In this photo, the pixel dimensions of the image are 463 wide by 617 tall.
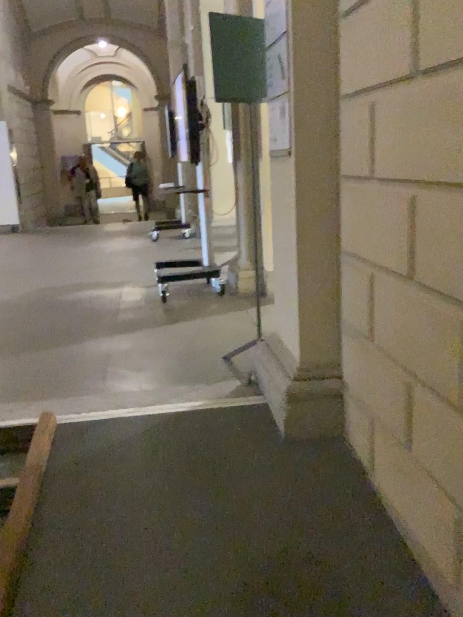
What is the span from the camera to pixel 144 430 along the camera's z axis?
2.91m

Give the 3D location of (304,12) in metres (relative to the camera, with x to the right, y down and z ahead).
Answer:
(0.27, -1.11, 2.44)

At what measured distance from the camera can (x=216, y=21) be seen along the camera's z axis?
10.4 ft

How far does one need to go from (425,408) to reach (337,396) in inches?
35.5

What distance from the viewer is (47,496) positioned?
2406 millimetres

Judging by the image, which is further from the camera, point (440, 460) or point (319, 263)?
point (319, 263)

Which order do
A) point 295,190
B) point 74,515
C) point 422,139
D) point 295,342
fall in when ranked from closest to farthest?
point 422,139
point 74,515
point 295,190
point 295,342

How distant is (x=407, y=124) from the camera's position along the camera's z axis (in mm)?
1795

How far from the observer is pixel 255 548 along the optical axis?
2.11 m

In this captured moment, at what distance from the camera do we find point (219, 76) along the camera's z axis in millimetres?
3284

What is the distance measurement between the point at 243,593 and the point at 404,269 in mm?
1069

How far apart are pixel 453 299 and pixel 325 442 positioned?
1253 millimetres

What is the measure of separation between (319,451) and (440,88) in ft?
5.13

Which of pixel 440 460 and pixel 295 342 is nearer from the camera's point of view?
pixel 440 460

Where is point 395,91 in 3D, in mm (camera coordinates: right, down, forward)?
(470, -624, 1858)

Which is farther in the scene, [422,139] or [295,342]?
[295,342]

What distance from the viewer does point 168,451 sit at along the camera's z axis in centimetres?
272

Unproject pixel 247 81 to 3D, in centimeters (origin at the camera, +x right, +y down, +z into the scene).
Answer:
(8, -116, 333)

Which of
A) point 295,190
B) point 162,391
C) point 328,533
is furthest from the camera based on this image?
point 162,391

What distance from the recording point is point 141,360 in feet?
12.6

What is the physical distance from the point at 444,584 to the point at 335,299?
1176 millimetres

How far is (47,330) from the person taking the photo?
15.0 ft

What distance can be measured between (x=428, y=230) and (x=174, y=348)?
98.7 inches
